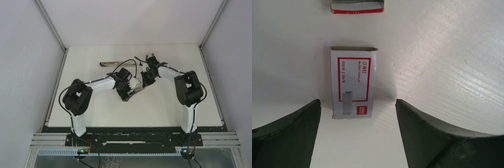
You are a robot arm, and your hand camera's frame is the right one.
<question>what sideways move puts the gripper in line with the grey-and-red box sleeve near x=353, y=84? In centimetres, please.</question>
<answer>0.4 centimetres left</answer>
